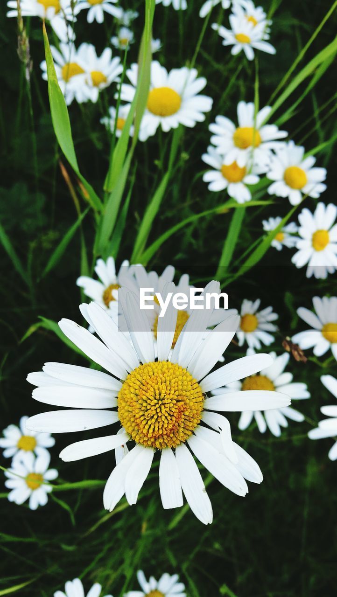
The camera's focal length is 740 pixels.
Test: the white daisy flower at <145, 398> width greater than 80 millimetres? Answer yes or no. No
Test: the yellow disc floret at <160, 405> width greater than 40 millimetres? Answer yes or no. No
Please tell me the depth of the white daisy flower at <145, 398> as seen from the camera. 143 millimetres
